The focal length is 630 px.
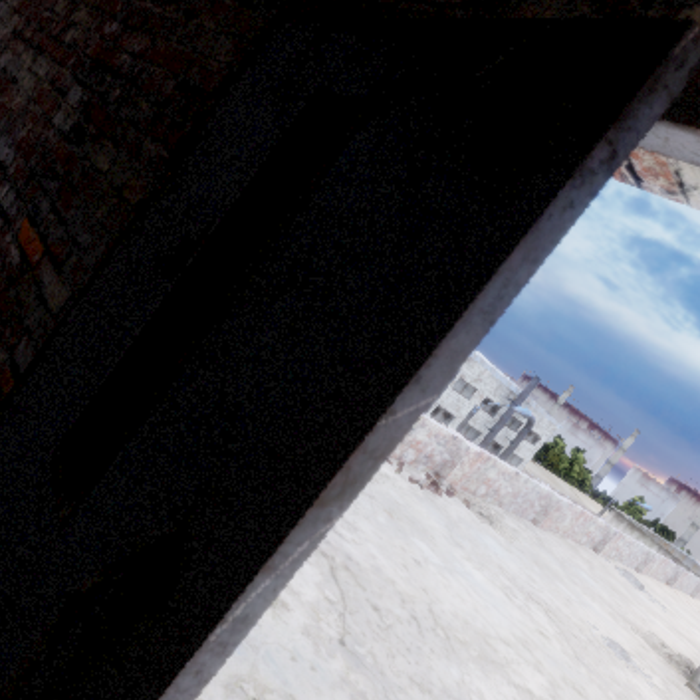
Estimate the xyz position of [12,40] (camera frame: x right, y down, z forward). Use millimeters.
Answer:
(-1769, -1620, 3134)

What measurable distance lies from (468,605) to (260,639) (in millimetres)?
3425

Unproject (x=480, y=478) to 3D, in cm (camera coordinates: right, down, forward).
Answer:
(236, 235, 1205)

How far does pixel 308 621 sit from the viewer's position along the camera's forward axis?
12.5ft

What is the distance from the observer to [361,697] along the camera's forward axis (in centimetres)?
353

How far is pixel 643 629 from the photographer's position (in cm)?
1203

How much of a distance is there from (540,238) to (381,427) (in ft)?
0.89

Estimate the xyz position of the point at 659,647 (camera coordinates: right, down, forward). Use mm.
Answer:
(5205, 5038, 11435)

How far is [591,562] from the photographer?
1550 cm

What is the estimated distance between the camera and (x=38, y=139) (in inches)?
92.3

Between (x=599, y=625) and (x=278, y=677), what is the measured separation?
7.95 m

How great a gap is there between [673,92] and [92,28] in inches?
97.0

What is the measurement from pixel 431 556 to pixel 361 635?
9.07 feet

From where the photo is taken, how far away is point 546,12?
109 cm

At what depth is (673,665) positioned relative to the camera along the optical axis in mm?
10884

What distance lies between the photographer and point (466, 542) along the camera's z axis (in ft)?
27.8

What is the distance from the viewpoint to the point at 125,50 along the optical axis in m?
2.15
